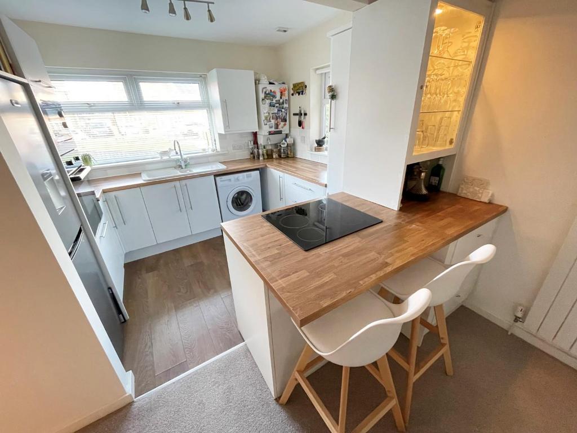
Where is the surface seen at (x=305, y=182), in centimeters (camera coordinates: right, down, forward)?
(18, -37, 247)

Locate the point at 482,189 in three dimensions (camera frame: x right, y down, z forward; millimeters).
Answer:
(1276, -177, 1521)

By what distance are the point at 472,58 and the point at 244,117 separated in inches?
97.3

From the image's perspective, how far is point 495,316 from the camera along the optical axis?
172cm

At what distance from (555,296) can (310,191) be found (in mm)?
1876

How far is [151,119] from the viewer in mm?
2916

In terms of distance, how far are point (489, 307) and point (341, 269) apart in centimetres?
160

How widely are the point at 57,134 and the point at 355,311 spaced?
2280 mm

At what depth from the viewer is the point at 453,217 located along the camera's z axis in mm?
1327

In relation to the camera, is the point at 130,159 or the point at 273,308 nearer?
the point at 273,308

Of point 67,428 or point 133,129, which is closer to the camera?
point 67,428

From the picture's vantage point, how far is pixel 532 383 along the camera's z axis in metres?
1.36

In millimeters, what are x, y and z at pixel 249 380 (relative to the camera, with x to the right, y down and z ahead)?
(-237, 1005, 1416)

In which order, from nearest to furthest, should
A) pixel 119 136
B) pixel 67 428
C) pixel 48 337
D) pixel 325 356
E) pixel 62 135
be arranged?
1. pixel 325 356
2. pixel 48 337
3. pixel 67 428
4. pixel 62 135
5. pixel 119 136

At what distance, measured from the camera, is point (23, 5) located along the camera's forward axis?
5.92 ft

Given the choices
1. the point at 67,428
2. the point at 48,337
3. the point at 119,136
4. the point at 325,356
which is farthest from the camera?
the point at 119,136

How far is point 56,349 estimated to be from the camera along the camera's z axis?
3.37 feet

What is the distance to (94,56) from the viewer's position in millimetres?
2396

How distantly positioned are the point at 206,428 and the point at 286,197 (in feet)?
7.24

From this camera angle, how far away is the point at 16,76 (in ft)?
3.62

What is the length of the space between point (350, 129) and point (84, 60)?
2.82 meters

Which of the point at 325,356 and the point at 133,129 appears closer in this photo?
the point at 325,356

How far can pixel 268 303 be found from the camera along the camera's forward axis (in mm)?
1021
